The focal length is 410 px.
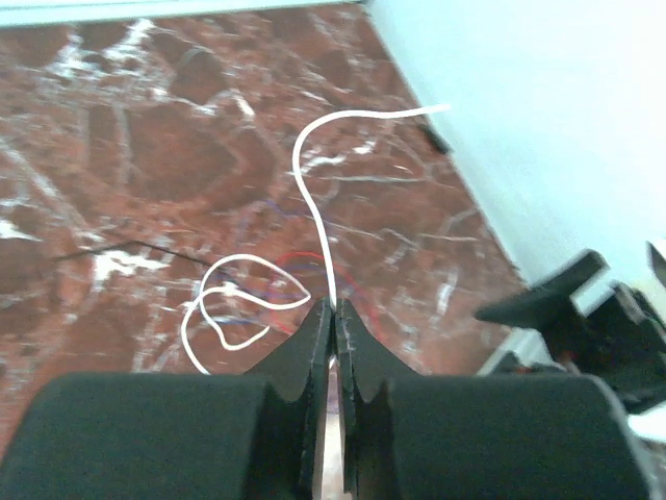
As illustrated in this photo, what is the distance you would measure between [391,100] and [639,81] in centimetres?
38.1

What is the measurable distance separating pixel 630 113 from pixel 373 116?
0.399 m

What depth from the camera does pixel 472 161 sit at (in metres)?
0.835

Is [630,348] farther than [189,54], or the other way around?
[189,54]

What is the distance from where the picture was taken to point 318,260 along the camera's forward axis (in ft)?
1.891

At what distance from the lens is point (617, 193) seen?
678 mm

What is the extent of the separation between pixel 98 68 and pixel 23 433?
1.908 ft

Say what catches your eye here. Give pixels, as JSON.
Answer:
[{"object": "white strand", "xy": [297, 158]}]

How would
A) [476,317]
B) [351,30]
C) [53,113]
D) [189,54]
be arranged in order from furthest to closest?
[351,30], [189,54], [53,113], [476,317]

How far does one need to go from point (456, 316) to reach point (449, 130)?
39.7cm

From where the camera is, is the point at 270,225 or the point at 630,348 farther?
the point at 270,225

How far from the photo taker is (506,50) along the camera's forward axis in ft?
2.319

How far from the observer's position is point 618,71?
60.5cm

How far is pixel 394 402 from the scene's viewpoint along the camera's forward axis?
1.30 inches

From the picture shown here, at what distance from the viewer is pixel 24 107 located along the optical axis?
0.438 metres

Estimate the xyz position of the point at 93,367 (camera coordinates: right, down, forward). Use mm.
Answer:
(-241, 116, 403)

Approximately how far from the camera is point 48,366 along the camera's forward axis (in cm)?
38.4

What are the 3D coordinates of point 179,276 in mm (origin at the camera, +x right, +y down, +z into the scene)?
(-180, 29, 471)
